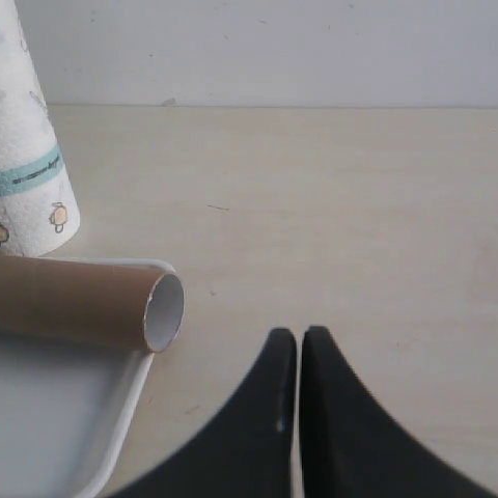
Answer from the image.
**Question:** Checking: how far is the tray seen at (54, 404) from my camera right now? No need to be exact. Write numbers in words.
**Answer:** Thirty-one centimetres.

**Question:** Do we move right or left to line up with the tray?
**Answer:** Left.

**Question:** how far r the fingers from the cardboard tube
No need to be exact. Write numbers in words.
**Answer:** Twenty-one centimetres.

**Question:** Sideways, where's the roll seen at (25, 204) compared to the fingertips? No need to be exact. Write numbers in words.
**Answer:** Twenty-one centimetres to the left.

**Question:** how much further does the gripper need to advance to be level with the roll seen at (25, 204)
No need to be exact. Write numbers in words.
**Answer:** Twenty-eight centimetres.

